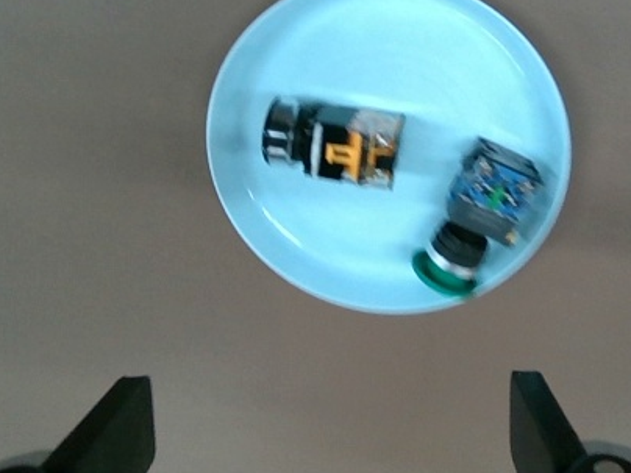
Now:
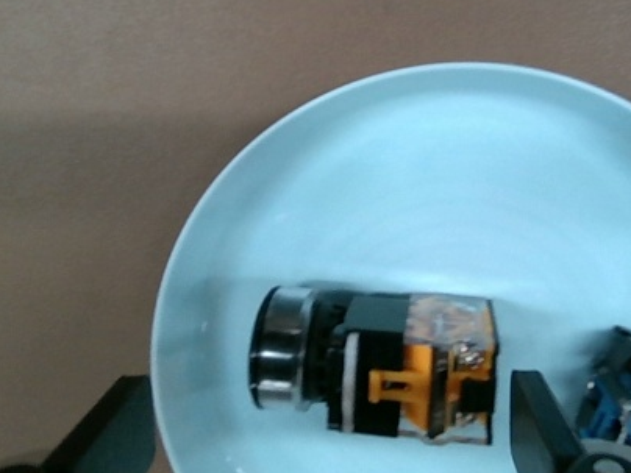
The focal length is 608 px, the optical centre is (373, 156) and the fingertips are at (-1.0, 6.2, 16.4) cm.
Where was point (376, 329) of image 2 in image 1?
[332, 123]
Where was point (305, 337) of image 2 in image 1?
[293, 126]
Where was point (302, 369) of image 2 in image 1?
[291, 142]
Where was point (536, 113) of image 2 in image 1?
[440, 6]
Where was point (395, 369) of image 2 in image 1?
[341, 145]
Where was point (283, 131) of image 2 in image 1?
[286, 6]
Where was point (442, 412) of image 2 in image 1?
[365, 170]
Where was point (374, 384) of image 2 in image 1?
[329, 152]
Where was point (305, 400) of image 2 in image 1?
[292, 159]
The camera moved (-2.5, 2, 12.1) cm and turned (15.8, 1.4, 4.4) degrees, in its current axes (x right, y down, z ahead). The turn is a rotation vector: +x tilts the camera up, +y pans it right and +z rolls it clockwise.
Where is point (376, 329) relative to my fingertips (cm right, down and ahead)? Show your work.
Same point in image 1: (332, 123)
Lens distortion: small
Corrected for the turn = (332, 123) rotated by (-15.8, -1.4, -4.4) degrees = (320, 297)
Disparity in x = 320 − 376 = -56 px
Pixels from centre = 320 − 373 = -53 px
Depth = (focal length × move right − pixels from centre × move ahead) / disparity = (608 × (-2.5) − (-53) × 12.1) / (-56) = (-1520 − (-641.3)) / (-56) = -878.7 / (-56) = 15.7 cm
Right of the camera = (x − centre x) × depth / focal length = (376 − 373) × 15.7 / 608 = 0.1 cm
Down from the camera = (y − centre y) × depth / focal length = (329 − 156) × 15.7 / 608 = 4.5 cm
From the fingertips = (right, down, depth) − fingertips = (0.1, 4.5, 15.7) − (-1.0, 6.2, 16.4) = (1.1, -1.7, -0.7) cm
If I closed now, would that point be between the fingertips? maybe
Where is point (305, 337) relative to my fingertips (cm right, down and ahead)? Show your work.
Same point in image 1: (293, 126)
Lens distortion: small
Corrected for the turn = (293, 126) rotated by (-15.8, -1.4, -4.4) degrees = (280, 303)
Disparity in y = 303 − 337 = -34 px
Pixels from centre = 303 − 156 = 147 px
Depth = (focal length × move down − pixels from centre × move ahead) / disparity = (608 × 2 − 147 × 12.1) / (-34) = (1216 − 1778.7) / (-34) = -562.7 / (-34) = 16.6 cm
Right of the camera = (x − centre x) × depth / focal length = (305 − 373) × 16.6 / 608 = -1.9 cm
Down from the camera = (y − centre y) × depth / focal length = (337 − 156) × 16.6 / 608 = 4.9 cm
From the fingertips = (right, down, depth) − fingertips = (-1.9, 4.9, 16.6) − (-1.0, 6.2, 16.4) = (-0.9, -1.3, 0.2) cm
If I closed now, would that point be between the fingertips? maybe
